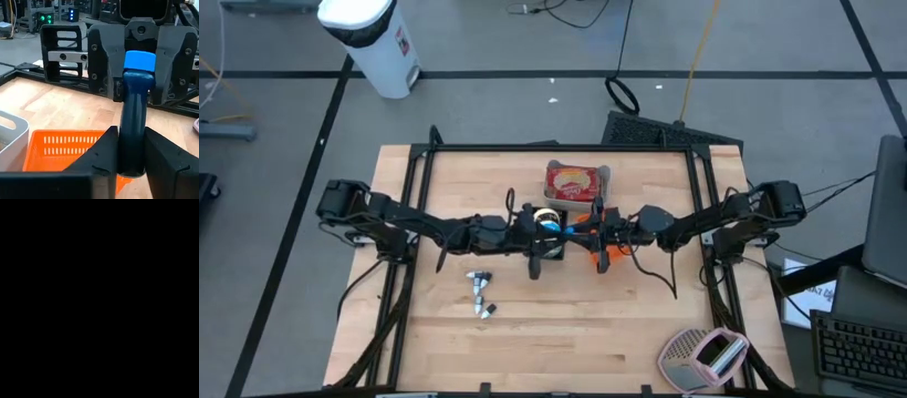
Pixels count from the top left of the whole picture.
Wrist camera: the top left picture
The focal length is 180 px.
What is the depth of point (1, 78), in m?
0.522
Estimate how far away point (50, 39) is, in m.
0.165
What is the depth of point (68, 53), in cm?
16.8
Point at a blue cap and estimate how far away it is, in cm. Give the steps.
Pixel: (139, 60)
Endpoints: (125, 58), (155, 62)
Span in pixels = sqrt((155 - 125)^2 + (62 - 58)^2) = 30 px
Actual span: about 1.7 cm
Depth = focal length * actual span / span in pixels = 180 * 1.7 / 30 = 10.2 cm
